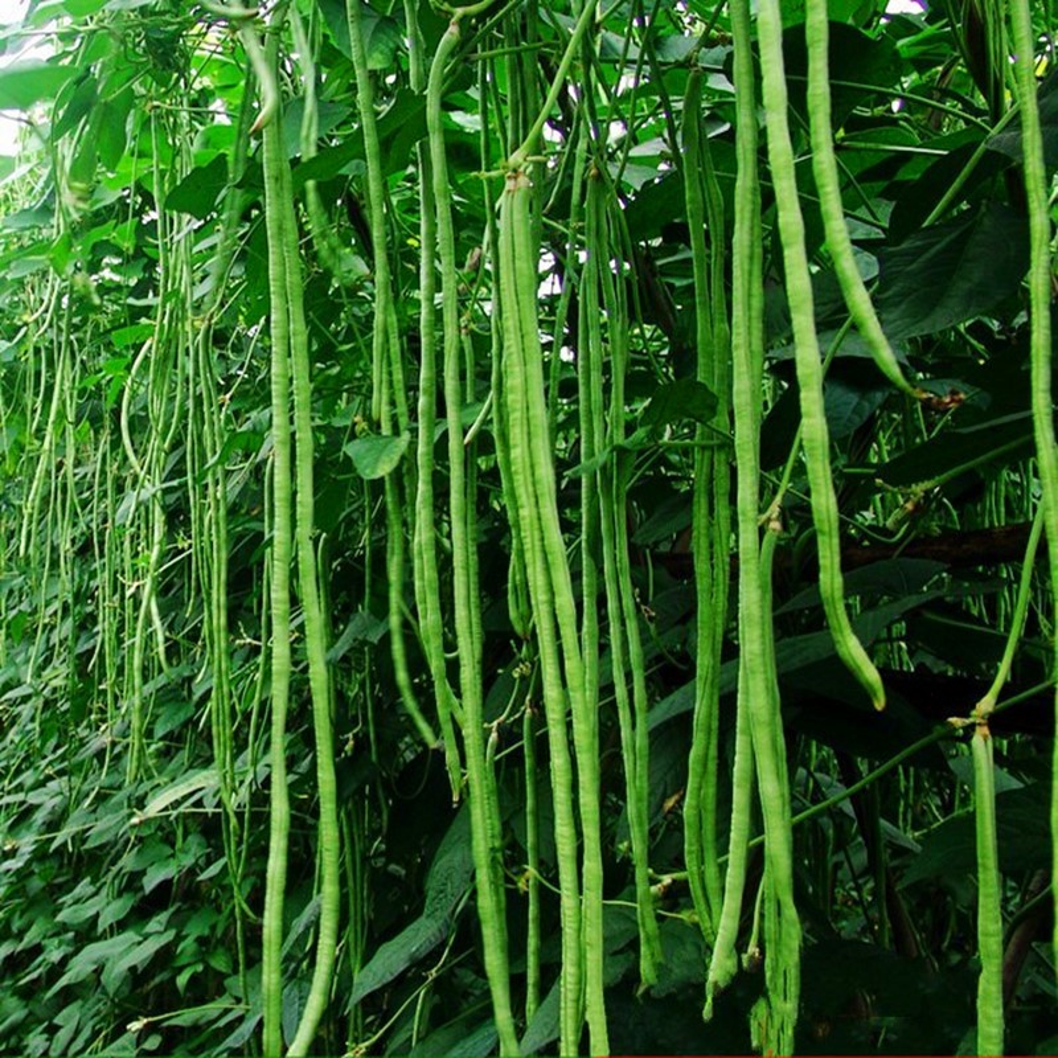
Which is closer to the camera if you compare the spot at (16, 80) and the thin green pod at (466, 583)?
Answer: In the depth comparison of the spot at (16, 80) and the thin green pod at (466, 583), the closer one is the thin green pod at (466, 583).
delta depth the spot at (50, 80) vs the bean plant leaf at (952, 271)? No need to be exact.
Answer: From the viewpoint, the spot at (50, 80) is farther than the bean plant leaf at (952, 271) by approximately 26 cm.
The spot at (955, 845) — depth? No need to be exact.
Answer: The spot at (955, 845) appears at a camera distance of 97 cm.
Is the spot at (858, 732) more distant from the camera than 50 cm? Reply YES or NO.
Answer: YES
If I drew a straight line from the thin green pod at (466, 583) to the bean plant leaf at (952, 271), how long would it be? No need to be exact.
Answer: The estimated distance from the bean plant leaf at (952, 271) to the thin green pod at (466, 583) is 29 cm.
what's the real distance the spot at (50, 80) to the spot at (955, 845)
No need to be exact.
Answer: The spot at (50, 80) and the spot at (955, 845) sit about 72 cm from each other.
